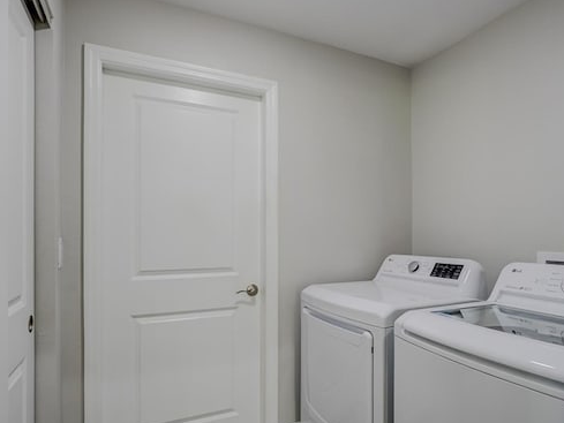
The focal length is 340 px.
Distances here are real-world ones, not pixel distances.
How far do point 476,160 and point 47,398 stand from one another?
2370mm

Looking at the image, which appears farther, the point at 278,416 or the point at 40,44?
the point at 278,416

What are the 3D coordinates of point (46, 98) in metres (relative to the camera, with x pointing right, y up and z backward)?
(-0.91, 0.44, -1.41)

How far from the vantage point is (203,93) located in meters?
1.95

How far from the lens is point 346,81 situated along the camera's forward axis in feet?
7.32

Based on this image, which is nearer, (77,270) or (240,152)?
(77,270)

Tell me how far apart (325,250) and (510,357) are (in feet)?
4.36

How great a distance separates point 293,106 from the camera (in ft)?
6.77

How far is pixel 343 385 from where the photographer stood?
146 cm

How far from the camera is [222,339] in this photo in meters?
1.91

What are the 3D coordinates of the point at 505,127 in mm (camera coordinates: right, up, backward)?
(1210, 453, -1792)

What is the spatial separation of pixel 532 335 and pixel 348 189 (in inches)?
53.6

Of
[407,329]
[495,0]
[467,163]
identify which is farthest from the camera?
[467,163]

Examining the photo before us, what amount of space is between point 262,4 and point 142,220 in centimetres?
127

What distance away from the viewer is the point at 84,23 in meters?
1.66

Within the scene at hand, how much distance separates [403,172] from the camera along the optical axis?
2.39 meters

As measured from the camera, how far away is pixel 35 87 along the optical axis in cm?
140

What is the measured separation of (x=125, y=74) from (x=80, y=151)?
467 mm

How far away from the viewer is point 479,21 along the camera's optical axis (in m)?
1.88

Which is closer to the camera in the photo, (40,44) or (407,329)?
(407,329)

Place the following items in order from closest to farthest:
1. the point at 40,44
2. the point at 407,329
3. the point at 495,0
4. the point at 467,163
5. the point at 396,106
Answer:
the point at 407,329 → the point at 40,44 → the point at 495,0 → the point at 467,163 → the point at 396,106

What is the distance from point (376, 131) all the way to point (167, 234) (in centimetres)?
148

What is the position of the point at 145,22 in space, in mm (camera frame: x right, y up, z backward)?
(-667, 933, -1776)
